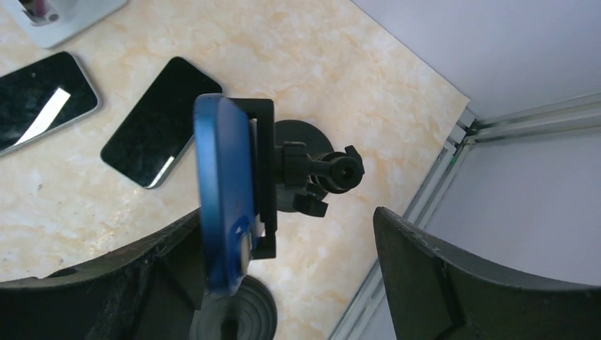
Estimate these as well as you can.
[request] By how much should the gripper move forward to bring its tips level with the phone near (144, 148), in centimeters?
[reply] 16.2 cm
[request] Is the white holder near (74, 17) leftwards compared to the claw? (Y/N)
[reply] Y
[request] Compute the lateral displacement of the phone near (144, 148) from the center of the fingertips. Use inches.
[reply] left by 6.7 in
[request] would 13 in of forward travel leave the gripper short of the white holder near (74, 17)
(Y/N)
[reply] N
